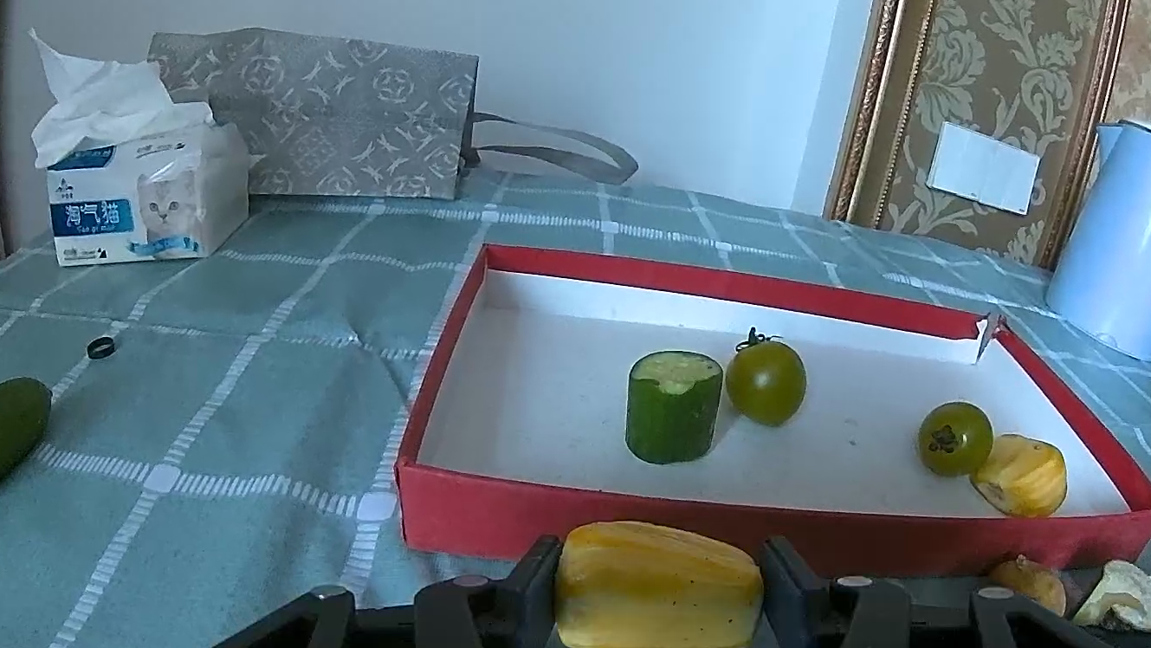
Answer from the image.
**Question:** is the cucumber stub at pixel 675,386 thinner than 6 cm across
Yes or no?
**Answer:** Yes.

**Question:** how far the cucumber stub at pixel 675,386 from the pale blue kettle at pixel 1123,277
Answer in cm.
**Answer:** About 55 cm.

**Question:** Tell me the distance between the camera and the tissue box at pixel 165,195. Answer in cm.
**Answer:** About 30 cm.

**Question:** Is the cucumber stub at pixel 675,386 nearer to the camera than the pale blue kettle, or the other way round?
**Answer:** The cucumber stub.

